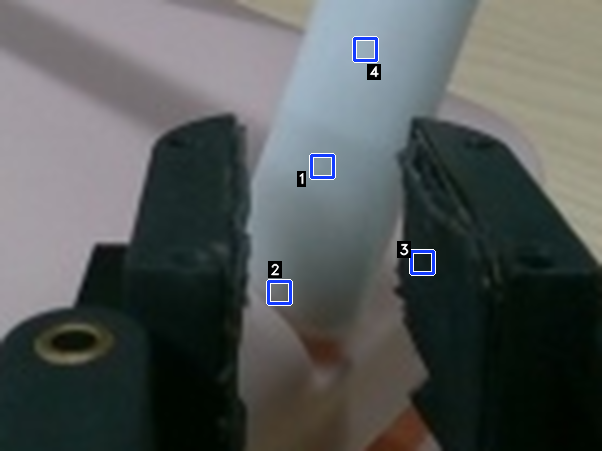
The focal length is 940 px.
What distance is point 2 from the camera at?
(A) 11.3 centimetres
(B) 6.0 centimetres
A
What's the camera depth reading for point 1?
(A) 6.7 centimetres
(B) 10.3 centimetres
B
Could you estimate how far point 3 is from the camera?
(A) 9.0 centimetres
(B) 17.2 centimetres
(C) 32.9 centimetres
A
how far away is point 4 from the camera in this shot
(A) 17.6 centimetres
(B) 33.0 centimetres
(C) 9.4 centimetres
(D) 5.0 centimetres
C
